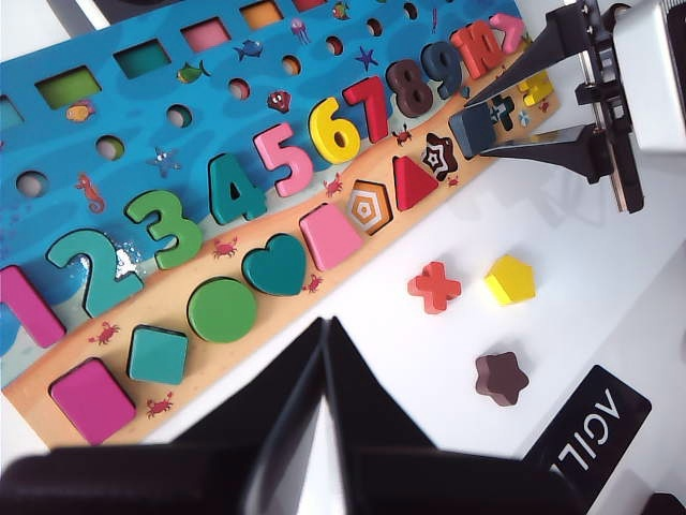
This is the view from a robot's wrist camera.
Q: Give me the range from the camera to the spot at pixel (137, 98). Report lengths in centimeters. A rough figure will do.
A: 25 cm or so.
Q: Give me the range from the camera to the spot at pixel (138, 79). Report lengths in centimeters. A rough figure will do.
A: 25 cm or so.
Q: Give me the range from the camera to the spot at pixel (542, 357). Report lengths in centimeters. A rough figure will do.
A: 34 cm or so.
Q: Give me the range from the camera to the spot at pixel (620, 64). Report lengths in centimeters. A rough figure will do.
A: 23 cm or so.
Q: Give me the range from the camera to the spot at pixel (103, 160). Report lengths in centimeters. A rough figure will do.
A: 24 cm or so.
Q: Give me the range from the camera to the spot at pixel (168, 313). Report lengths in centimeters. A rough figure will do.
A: 25 cm or so.
